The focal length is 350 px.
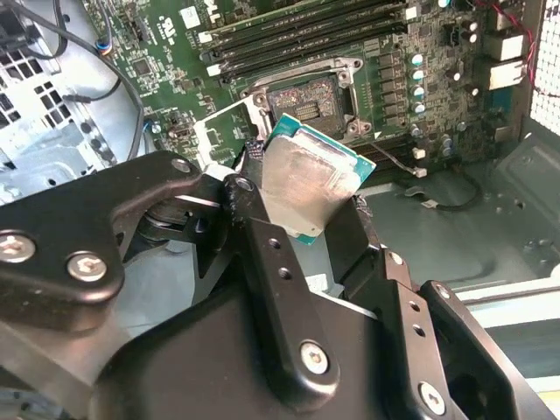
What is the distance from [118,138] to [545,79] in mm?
351

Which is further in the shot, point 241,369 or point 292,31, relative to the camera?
point 292,31

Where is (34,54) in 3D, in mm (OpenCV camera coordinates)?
(-193, -122, 272)

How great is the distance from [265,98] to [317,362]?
255 mm

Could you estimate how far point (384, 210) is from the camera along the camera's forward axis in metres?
0.319

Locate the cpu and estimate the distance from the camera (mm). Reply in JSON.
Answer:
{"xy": [311, 179], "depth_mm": 144}

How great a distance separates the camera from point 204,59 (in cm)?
26.2

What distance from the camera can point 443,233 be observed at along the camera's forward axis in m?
0.276

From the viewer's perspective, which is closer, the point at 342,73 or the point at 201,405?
the point at 201,405

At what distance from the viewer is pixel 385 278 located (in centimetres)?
10.6

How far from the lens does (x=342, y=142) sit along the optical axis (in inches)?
12.34

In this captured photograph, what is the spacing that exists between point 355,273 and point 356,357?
53mm

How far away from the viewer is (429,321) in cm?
9.0

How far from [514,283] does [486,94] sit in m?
0.161

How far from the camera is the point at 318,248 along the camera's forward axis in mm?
297

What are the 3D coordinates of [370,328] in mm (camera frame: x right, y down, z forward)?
(23, 30, 86)

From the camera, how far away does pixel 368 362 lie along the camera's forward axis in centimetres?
7.6

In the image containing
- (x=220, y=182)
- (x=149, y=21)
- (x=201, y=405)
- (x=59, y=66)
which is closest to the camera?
(x=201, y=405)
